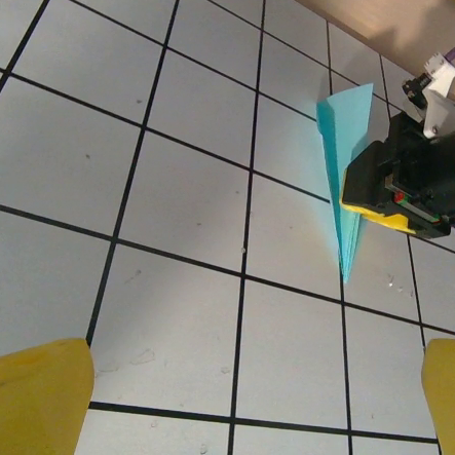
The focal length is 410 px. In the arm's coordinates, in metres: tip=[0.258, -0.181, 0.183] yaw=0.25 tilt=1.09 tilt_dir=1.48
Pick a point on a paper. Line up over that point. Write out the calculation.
Paper: at (342, 115)
Spot straight below the gripper: (85, 407)
Gap right in the image ≈ 0.192 m
Gap up in the image ≈ 0.278 m
Image right, in the arm's axes = (cos(yaw), sin(yaw)) = (cos(0.25), sin(0.25)) = (0.969, 0.247)
Image up, in the arm's axes = (-sin(yaw), cos(yaw)) = (-0.247, 0.969)
Move = gap right × image right + gap up × image up = 0.192 × (0.969, 0.247) + 0.278 × (-0.247, 0.969) = (0.117, 0.317) m
Target = tip + move = (0.258, -0.181) + (0.117, 0.317) = (0.375, 0.136) m
Length of the move = √(0.117² + 0.317²) = 0.338 m
Lined up already (within 0.02 m)? 0.338 ≥ 0.02, so no
